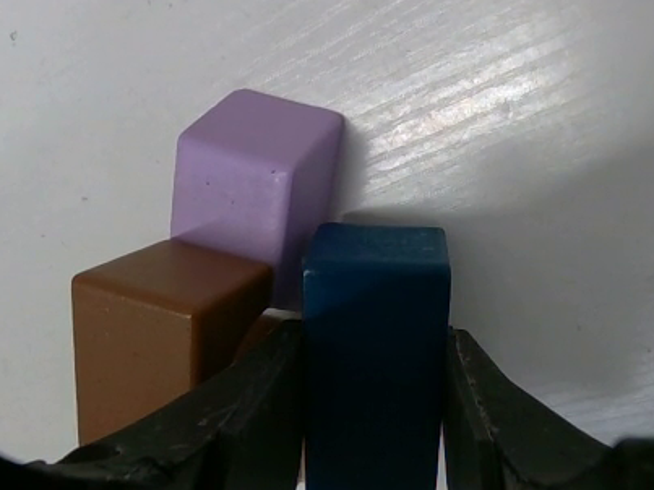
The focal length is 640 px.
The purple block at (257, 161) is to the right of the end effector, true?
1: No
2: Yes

1

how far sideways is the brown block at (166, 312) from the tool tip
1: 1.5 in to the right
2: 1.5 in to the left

2

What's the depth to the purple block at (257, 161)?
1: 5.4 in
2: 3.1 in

1

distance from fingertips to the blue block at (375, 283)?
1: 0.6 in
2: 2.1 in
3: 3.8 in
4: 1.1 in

4

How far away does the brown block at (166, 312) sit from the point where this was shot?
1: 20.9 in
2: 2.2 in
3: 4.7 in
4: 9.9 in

3

